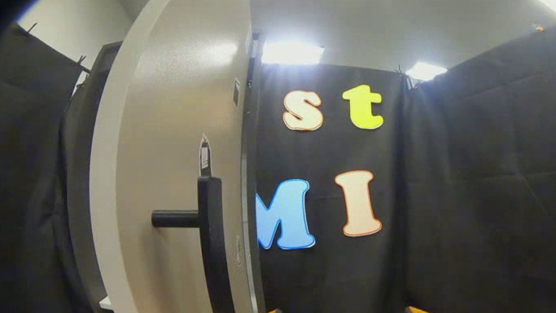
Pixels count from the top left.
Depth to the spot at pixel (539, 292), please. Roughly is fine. Looking through the camera, the spot at pixel (539, 292) is about 13 inches away.
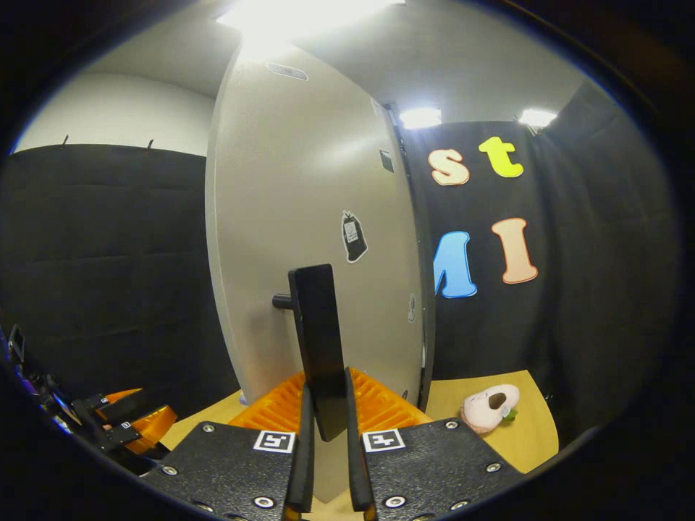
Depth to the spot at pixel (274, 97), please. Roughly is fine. Looking through the camera, the spot at pixel (274, 97) is about 6 inches away.
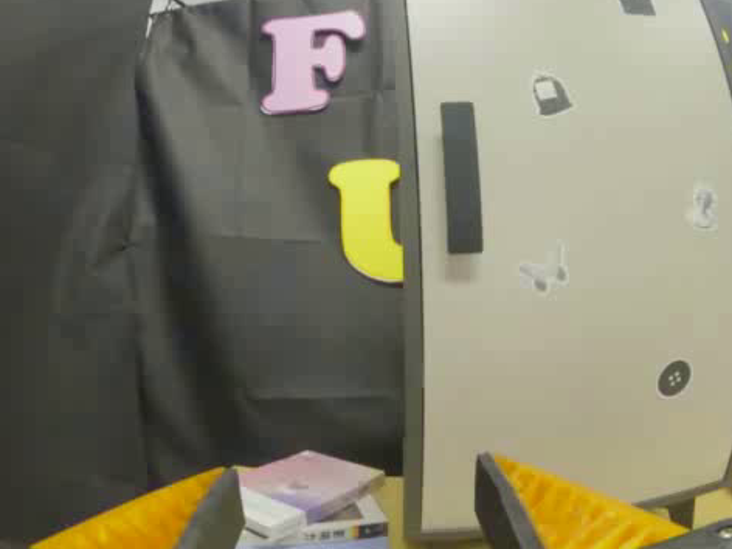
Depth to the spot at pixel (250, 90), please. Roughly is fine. Looking through the camera, the spot at pixel (250, 90) is about 46 inches away.
